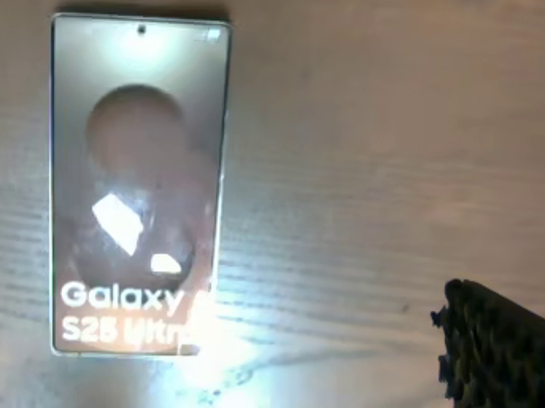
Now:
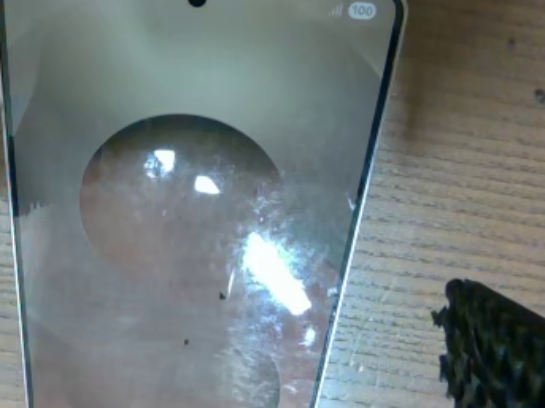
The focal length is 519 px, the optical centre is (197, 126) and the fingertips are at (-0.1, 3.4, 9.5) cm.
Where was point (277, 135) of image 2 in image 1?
[179, 94]
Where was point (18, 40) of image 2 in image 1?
[59, 52]
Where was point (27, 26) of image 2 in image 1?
[64, 45]
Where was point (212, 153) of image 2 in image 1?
[150, 100]
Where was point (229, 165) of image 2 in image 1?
[159, 107]
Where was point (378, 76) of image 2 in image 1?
[223, 70]
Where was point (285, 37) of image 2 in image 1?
[179, 49]
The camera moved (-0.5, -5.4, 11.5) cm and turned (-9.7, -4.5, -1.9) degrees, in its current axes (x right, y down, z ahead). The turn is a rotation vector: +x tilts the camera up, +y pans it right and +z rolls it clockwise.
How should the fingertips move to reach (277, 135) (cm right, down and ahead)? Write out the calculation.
Same point in image 1: (179, 94)
Lens distortion: small
Without the rotation = (179, 94) rotated by (9.7, 4.5, 1.9) degrees = (223, 4)
Parallax in y = 4 − 135 = -131 px
Pixels from centre = 4 − 126 = -122 px
Depth = (focal length × move down − pixels from centre × move ahead) / parallax = (519 × (-5.4) − (-122) × 11.5) / (-131) = (-2802.6 − (-1403)) / (-131) = -1399.6 / (-131) = 10.7 cm
Right of the camera = (x − centre x) × depth / focal length = (277 − 197) × 10.7 / 519 = 1.6 cm
Down from the camera = (y − centre y) × depth / focal length = (135 − 126) × 10.7 / 519 = 0.2 cm
From the fingertips = (right, down, depth) − fingertips = (1.6, 0.2, 10.7) − (-0.1, 3.4, 9.5) = (1.7, -3.2, 1.2) cm
Would the fingertips close on that exact spot? no
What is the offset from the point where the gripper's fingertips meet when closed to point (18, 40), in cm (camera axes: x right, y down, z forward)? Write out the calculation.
Same point in image 1: (59, 52)
Lens distortion: small
Without the rotation = (59, 52) rotated by (9.7, 4.5, 1.9) degrees = (101, -43)
Parallax in x = 101 − 18 = 83 px
Pixels from centre = 101 − 197 = -96 px
Depth = (focal length × move right − pixels from centre × move ahead) / parallax = (519 × (-0.5) − (-96) × 11.5) / 83 = (-259.5 − (-1104)) / 83 = 844.5 / 83 = 10.2 cm
Right of the camera = (x − centre x) × depth / focal length = (18 − 197) × 10.2 / 519 = -3.5 cm
Down from the camera = (y − centre y) × depth / focal length = (40 − 126) × 10.2 / 519 = -1.7 cm
From the fingertips = (right, down, depth) − fingertips = (-3.5, -1.7, 10.2) − (-0.1, 3.4, 9.5) = (-3.4, -5.1, 0.7) cm
Would the fingertips close on that exact spot? no
